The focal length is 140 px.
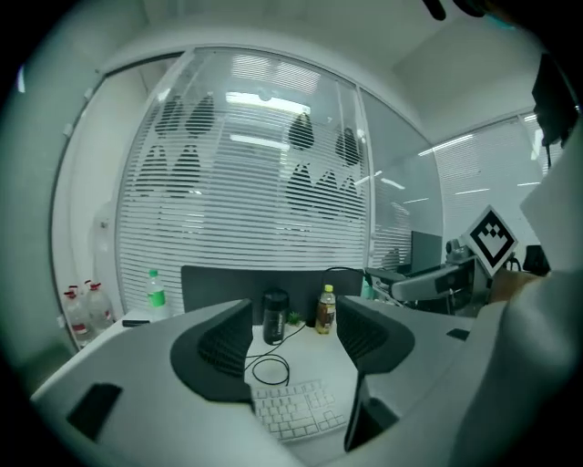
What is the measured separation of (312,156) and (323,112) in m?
0.339

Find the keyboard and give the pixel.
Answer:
[296, 409]

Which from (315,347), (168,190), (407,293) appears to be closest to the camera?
(407,293)

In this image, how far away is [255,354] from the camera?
1.136 feet

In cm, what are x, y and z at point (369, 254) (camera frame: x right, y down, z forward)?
(41.0, 11.3, 67.0)

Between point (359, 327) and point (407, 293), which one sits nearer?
point (359, 327)

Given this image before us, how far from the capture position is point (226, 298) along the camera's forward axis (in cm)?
44.9

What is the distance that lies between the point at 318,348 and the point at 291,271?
0.991ft

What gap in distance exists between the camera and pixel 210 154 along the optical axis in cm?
50.6

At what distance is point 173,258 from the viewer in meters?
0.445

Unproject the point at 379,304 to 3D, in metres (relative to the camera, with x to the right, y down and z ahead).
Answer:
(0.050, 0.041, 0.066)

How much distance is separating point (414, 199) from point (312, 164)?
890 millimetres

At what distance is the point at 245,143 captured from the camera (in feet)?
1.803

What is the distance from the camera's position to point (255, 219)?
22.02 inches

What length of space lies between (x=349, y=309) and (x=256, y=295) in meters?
0.480

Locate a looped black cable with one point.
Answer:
(271,368)

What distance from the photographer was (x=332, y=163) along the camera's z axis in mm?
677

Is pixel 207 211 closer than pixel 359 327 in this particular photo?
No

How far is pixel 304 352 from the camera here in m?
0.374
